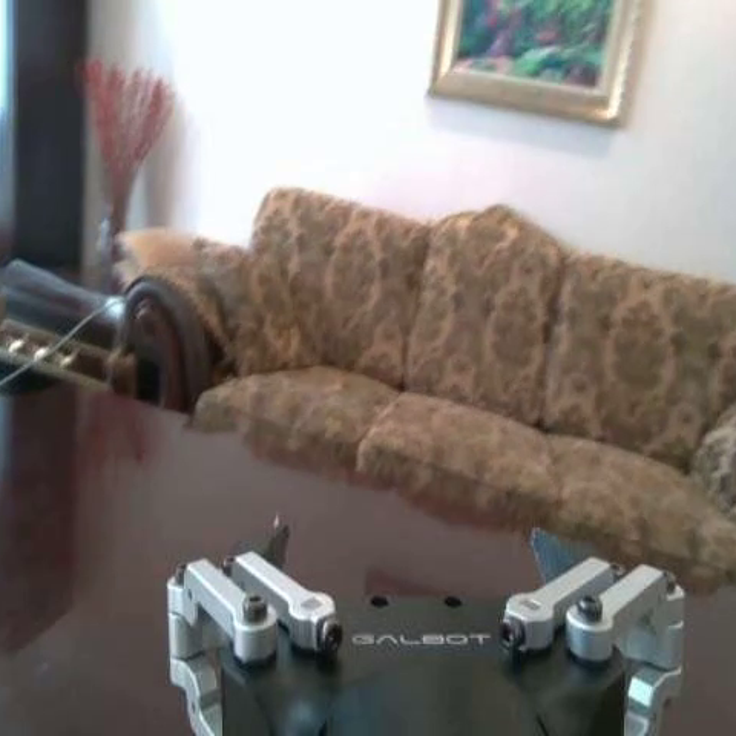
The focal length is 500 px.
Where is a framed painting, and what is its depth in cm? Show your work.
Location: (555, 57)
Edges: (437, 40), (630, 63)
Size in pixels = √((630 − 437)² + (63 − 40)²) = 194 px
Physical size ≈ 78.7 cm
Distance from the camera = focal length × physical size ÷ size in pixels = 500 × 78.7 ÷ 194 = 202.8 cm
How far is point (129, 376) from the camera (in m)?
1.699
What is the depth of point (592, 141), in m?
2.069
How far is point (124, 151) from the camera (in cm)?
242.1
